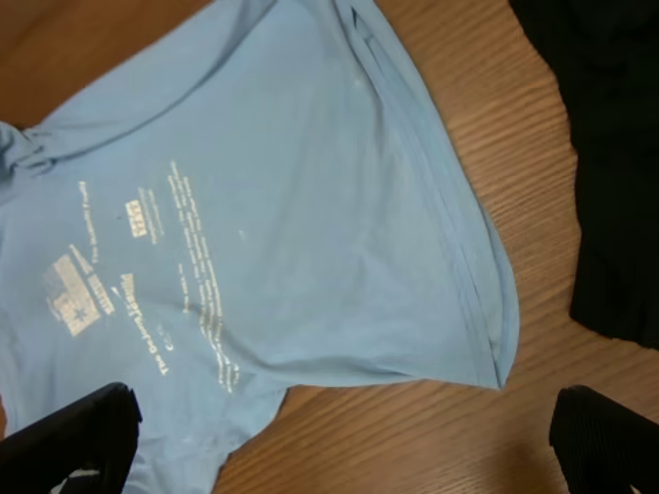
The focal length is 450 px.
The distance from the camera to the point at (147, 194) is 497 mm.
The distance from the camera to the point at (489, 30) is 384 mm.
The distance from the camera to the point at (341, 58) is 429 mm.
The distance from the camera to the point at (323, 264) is 427 mm.
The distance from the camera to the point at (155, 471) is 480 mm.
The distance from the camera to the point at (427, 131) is 399 mm.
